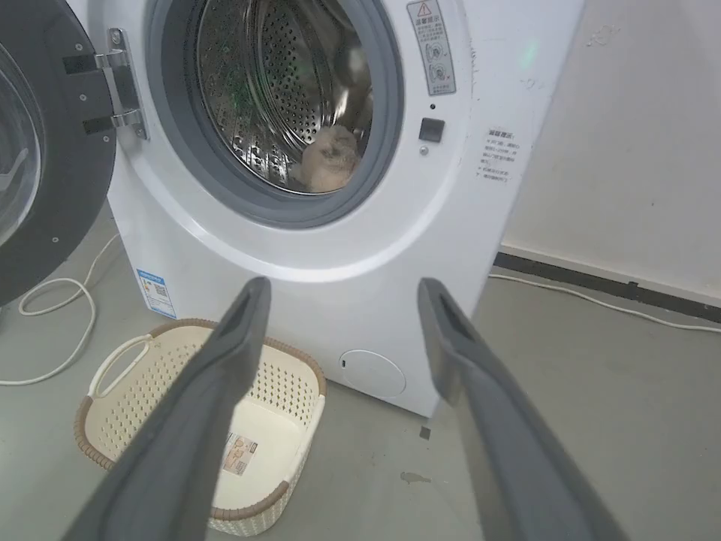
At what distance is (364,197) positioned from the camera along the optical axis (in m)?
0.446

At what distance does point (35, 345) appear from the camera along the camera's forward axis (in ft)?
2.249

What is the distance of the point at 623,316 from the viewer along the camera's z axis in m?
0.904

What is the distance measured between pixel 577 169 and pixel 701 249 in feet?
1.068

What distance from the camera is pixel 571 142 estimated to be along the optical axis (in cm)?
80.4

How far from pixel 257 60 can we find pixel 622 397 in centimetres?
100.1

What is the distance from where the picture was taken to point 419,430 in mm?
636

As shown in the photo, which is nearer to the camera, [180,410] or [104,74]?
[180,410]

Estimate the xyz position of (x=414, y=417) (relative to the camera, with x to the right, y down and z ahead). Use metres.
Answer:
(0.093, 0.258, 0.655)

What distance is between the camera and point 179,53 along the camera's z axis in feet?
1.491

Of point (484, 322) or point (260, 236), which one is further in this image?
point (484, 322)

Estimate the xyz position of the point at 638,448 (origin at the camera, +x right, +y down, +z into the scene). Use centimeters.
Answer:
(47.4, 30.5, 64.2)

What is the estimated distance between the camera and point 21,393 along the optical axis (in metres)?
0.603

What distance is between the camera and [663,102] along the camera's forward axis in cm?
71.4

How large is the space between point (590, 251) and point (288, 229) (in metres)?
0.770

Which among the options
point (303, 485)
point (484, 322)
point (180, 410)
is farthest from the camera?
point (484, 322)

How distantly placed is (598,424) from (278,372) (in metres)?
0.573

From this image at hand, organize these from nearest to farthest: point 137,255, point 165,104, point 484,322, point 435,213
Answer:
point 435,213, point 165,104, point 137,255, point 484,322

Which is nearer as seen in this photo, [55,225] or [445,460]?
[55,225]

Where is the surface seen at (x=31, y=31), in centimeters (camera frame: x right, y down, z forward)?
(-35.4, -25.8, 35.2)

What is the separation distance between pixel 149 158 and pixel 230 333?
0.559 meters

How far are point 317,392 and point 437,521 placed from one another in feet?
0.830

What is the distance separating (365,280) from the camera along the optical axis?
493mm
